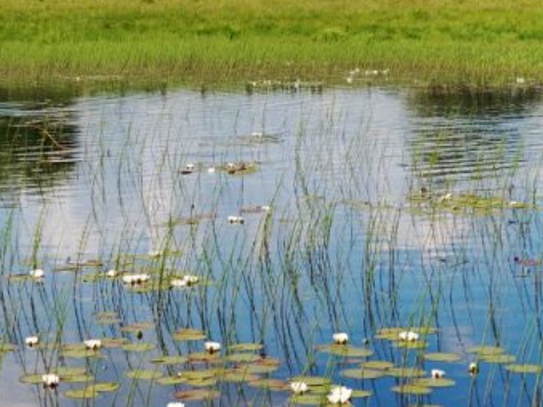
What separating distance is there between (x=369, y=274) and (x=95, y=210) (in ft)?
15.4

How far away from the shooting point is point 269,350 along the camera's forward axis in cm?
990

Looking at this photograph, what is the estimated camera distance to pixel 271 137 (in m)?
22.0

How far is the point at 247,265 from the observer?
12.4 metres

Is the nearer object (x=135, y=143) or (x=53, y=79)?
(x=135, y=143)

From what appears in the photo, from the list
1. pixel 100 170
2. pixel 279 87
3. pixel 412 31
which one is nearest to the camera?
pixel 100 170

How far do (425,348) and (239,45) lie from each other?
29715mm

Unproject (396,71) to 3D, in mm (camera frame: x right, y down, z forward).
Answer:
(3119, -3301, 34802)

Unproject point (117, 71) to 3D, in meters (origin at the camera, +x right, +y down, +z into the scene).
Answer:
(-3.85, -3.31, 34.79)

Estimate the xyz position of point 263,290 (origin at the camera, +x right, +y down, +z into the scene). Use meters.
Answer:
(-0.07, 0.71, 11.53)

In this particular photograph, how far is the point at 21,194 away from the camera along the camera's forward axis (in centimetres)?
1668

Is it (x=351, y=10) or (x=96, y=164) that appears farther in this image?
(x=351, y=10)

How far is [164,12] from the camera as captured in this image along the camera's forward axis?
4996 cm

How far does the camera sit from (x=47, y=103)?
2786 centimetres

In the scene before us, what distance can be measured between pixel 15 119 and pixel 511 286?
14694 mm

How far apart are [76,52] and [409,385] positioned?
98.6 feet

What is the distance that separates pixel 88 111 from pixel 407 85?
8.70 metres

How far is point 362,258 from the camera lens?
508 inches

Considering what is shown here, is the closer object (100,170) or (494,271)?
(494,271)

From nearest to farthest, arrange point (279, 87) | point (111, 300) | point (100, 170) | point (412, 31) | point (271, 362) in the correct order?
point (271, 362)
point (111, 300)
point (100, 170)
point (279, 87)
point (412, 31)

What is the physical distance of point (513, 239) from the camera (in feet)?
45.1

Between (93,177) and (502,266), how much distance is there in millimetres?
6922

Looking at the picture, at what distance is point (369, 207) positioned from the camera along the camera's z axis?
15484mm
